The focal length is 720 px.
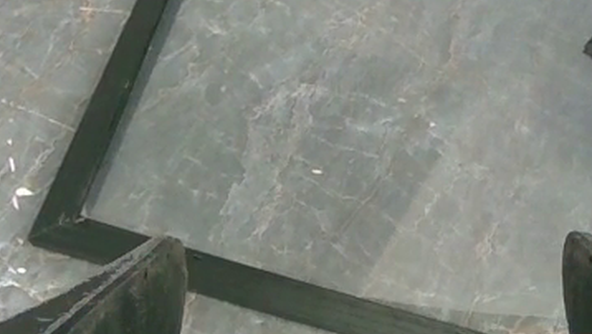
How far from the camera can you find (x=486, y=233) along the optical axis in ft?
1.37

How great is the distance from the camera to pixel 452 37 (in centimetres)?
46.3

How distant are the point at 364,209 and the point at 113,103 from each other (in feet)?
0.51

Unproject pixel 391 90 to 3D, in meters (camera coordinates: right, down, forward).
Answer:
(0.060, -0.048, 0.445)

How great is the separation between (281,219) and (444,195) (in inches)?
3.88

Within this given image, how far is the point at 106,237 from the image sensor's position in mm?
394

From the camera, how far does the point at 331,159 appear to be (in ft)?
1.39

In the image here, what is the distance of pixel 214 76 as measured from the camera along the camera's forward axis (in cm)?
43.4

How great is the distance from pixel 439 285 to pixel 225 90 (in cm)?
17.0

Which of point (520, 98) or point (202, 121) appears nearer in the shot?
point (202, 121)

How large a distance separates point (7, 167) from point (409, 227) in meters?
0.22

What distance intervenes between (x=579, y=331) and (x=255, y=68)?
331 millimetres

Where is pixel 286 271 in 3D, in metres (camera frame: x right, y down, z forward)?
(-0.004, 0.058, 0.399)

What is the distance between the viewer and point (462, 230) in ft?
1.37

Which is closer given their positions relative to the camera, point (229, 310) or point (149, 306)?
point (149, 306)

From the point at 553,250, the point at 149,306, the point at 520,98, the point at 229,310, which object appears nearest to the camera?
the point at 149,306

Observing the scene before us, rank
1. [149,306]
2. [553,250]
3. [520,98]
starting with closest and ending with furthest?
[149,306], [553,250], [520,98]

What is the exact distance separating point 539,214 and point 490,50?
0.11 meters

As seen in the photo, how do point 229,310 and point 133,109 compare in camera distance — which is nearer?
point 229,310

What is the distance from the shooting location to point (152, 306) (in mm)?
130

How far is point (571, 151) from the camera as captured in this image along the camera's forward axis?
444mm

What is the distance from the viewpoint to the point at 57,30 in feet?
1.42

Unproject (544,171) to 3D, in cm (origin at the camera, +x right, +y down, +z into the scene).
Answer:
(15.8, 0.3, 43.7)
